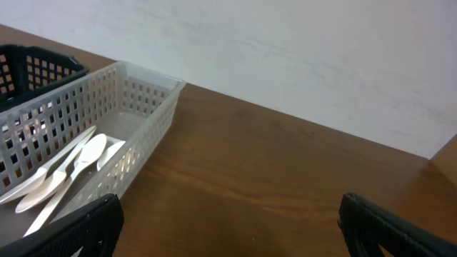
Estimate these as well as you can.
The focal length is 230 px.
[request] sideways offset the white container located at (x=121, y=99) vs gripper
Give it in m. Return JSON. Count right as positive.
[reply] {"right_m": -0.191}
[request] What planar nudge makes the fingers point straight at the dark basket located at (x=37, y=70) in m? Return JSON. Use signs: + is right and down.
[reply] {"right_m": -0.310, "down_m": -0.001}
[request] Compute the distance along the gripper's forward axis from the finger tips to the dark basket located at (x=37, y=70). Give it in m. Return JSON.
[reply] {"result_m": 0.304}
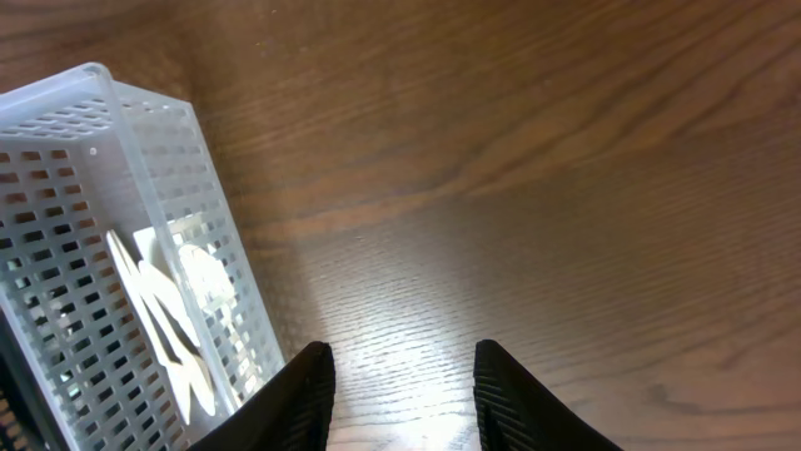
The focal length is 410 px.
[request] sideways offset the white container located at (x=107, y=169) vs gripper
Give it in m. Return JSON. Count right as positive.
[reply] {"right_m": -0.227}
[request] Compute the distance along the gripper's forward axis from the finger tips to the white container located at (x=107, y=169). Give it in m. Return JSON.
[reply] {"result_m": 0.229}
